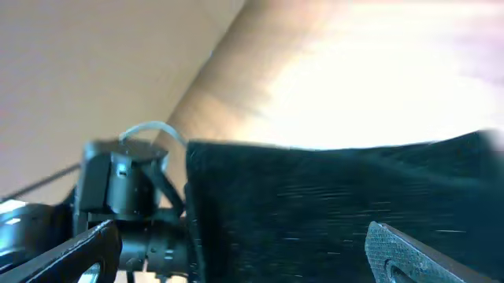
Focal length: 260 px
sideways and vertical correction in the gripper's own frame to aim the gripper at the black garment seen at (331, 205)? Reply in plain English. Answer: To center the black garment seen at (331, 205) on the tool axis, the gripper moves 82 mm right and 96 mm down.
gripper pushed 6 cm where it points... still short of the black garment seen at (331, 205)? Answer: Yes.
